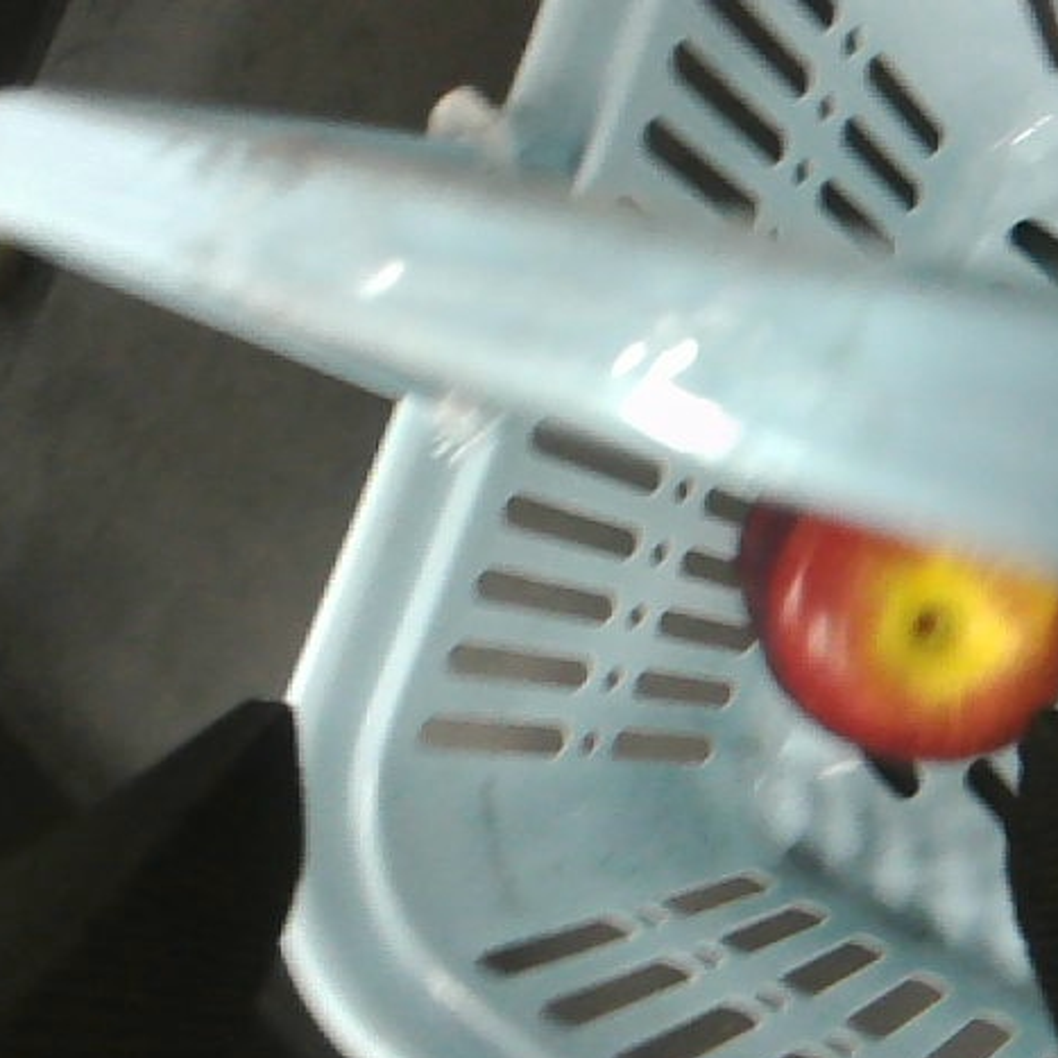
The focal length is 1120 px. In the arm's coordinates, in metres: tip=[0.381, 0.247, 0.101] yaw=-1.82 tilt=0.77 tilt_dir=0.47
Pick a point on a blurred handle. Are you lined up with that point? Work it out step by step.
Blurred handle: pixel (692, 338)
Going straight down, the gripper lands at: (1012, 759)
Error right in the image ≈ 0.020 m (measured parallel to the ground, though from here the point appears left of the landing spot)
Error up in the image ≈ 0.037 m
Image right, in the arm's axes = (cos(yaw), sin(yaw)) = (cos(-1.82), sin(-1.82)) = (-0.247, -0.969)
Image up, in the arm's axes = (-sin(yaw), cos(yaw)) = (0.969, -0.247)
Move = error right · image right + error up · image up = 0.020 · (-0.247, -0.969) + 0.037 · (0.969, -0.247) = (0.031, -0.029) m
Goal = tip + move = (0.381, 0.247) + (0.031, -0.029) = (0.412, 0.218) m
Distance to move = √(0.031² + (-0.029)²) = 0.042 m
Lined up (within 0.02 m)? 0.042 ≥ 0.02, so no
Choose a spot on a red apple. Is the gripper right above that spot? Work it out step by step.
Red apple: pixel (914, 640)
Going straight down, the gripper lands at: (1012, 759)
Error right in the image ≈ -0.013 m
Error up in the image ≈ 0.023 m
Image right, in the arm's axes = (cos(yaw), sin(yaw)) = (cos(-1.82), sin(-1.82)) = (-0.247, -0.969)
Image up, in the arm's axes = (-sin(yaw), cos(yaw)) = (0.969, -0.247)
Move = error right · image right + error up · image up = -0.013 · (-0.247, -0.969) + 0.023 · (0.969, -0.247) = (0.025, 0.007) m
Goal = tip + move = (0.381, 0.247) + (0.025, 0.007) = (0.406, 0.254) m
Distance to move = √(0.025² + 0.007²) = 0.026 m
Lined up (within 0.02 m)? 0.026 ≥ 0.02, so no
